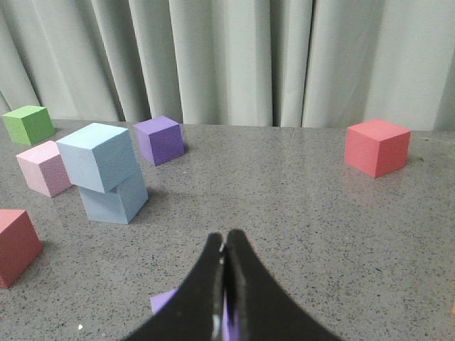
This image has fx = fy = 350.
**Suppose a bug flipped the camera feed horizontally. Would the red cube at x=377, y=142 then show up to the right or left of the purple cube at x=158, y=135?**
Left.

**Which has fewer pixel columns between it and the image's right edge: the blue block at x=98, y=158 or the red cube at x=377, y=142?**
The red cube.

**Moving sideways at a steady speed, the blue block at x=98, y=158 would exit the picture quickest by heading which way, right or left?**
Left.

